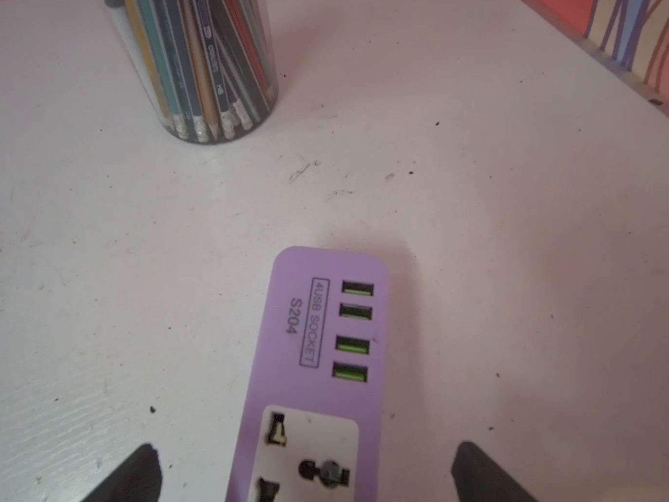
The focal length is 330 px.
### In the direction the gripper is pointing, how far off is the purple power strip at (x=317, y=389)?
1.0 inches.

